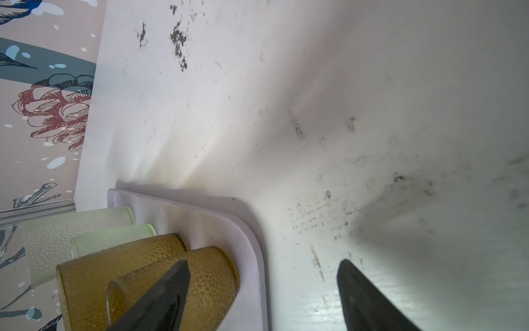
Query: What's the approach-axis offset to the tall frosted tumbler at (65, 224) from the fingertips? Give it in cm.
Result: Approx. 11.5 cm.
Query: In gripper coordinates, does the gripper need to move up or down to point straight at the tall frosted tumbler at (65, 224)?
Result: Down.
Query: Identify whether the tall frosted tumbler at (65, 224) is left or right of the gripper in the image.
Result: Left.
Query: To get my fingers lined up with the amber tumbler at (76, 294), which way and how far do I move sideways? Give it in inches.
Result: Left by 4.9 in.
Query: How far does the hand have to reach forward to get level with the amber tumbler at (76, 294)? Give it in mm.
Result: Approx. 14 mm.
